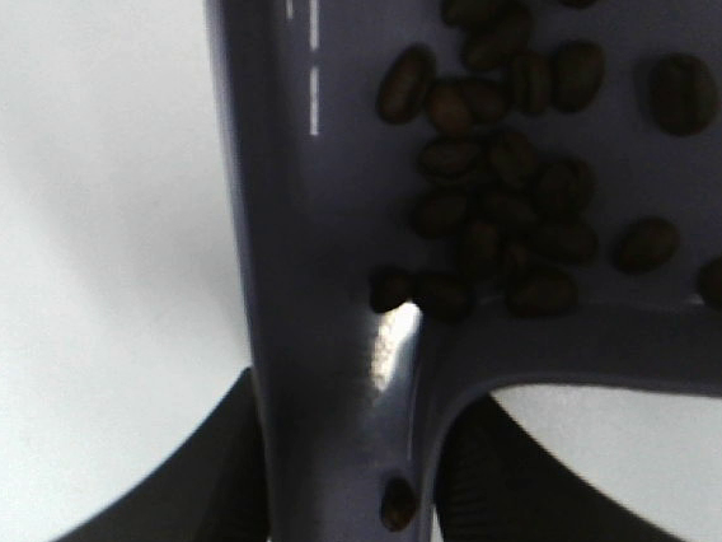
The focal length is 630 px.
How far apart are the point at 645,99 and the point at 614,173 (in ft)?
0.042

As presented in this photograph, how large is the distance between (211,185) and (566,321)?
0.070m

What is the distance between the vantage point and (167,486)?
7.9 cm

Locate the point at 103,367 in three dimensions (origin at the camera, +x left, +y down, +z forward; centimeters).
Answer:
(5.8, 2.1, 14.1)

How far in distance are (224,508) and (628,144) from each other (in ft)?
0.276

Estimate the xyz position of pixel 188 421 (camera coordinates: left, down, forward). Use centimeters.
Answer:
(3.9, 3.4, 14.3)

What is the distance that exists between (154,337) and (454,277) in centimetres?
6.5

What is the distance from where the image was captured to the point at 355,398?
4.84 inches

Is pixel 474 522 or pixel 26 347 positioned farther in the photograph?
pixel 26 347

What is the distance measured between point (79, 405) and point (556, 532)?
0.118 metres

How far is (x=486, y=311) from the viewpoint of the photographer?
118mm

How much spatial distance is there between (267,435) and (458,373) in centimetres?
3.5

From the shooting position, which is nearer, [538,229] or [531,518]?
[531,518]

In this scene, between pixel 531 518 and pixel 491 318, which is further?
pixel 491 318

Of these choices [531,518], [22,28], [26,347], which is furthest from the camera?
[26,347]

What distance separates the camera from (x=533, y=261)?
0.115 m

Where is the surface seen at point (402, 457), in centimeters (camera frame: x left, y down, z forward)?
(-0.8, 3.7, 12.7)

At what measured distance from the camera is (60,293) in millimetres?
134

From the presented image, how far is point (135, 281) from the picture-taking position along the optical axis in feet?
0.419

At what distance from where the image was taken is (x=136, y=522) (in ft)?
0.233

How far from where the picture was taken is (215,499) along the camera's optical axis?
76 mm

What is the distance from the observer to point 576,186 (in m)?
0.107

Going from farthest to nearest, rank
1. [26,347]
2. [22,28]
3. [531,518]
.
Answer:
1. [26,347]
2. [22,28]
3. [531,518]
